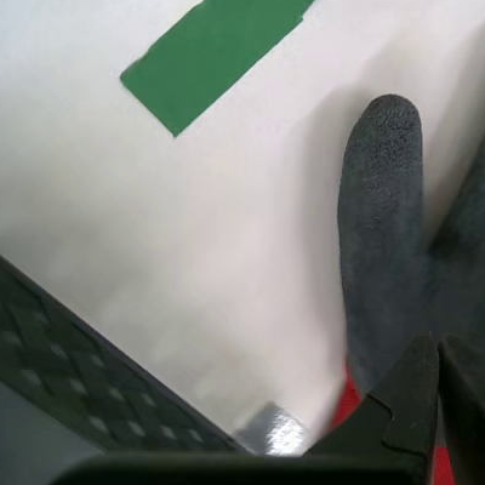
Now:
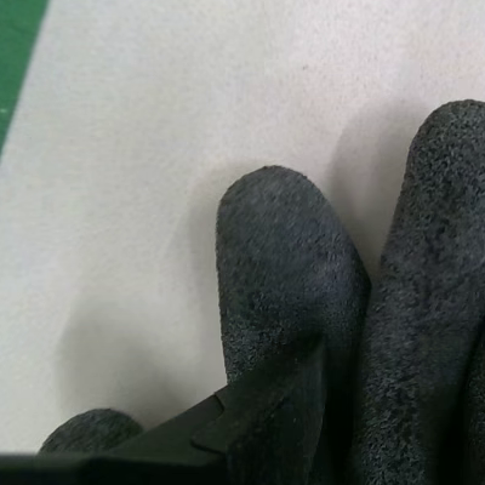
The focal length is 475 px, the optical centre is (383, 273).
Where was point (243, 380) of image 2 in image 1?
on the gripper
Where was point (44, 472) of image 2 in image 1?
on the gripper
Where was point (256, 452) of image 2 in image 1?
on the gripper
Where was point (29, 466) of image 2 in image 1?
on the gripper
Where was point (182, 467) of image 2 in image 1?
on the gripper
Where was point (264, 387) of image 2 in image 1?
on the gripper
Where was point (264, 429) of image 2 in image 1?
on the gripper
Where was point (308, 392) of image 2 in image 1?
on the gripper
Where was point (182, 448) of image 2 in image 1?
on the gripper
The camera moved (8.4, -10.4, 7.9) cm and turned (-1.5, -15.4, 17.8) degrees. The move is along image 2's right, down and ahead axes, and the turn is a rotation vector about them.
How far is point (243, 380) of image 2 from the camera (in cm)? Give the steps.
Same point in image 1: it moves with the camera, so can't triangulate
Depth ≈ 7.6 cm
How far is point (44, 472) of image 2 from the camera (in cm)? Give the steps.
Same point in image 1: it moves with the camera, so can't triangulate
Depth ≈ 3.3 cm
